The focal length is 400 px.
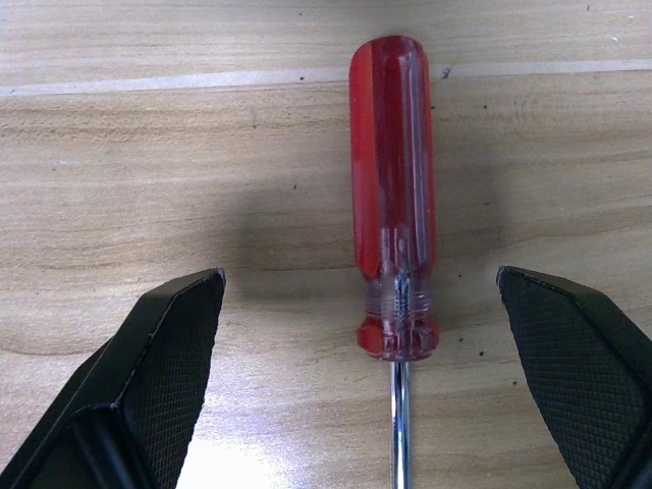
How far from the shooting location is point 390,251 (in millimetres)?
105

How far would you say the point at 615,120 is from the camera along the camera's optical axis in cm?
12.9

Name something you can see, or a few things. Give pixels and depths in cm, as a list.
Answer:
- table [153, 153]: 11.9 cm
- red-handled screwdriver [396, 233]: 10.4 cm

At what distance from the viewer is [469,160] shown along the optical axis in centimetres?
12.4

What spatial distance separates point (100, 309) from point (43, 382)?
0.026 meters

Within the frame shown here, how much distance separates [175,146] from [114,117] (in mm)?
20

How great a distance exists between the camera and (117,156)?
118 millimetres

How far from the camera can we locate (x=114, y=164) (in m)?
0.118

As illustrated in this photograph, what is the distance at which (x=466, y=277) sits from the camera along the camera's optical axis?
0.122 metres

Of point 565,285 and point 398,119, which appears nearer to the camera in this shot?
point 565,285

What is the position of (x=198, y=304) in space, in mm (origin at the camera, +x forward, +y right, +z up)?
(85, -27, -12)

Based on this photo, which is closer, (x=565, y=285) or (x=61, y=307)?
(x=565, y=285)

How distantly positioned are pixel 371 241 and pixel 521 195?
54 millimetres

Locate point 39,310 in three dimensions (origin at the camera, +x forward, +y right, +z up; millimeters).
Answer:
(113, -82, -18)

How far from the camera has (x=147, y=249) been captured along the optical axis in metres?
0.117

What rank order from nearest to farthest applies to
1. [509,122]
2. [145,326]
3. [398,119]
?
[145,326] < [398,119] < [509,122]

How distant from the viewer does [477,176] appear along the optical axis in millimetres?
123

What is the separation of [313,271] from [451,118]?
6.4 centimetres
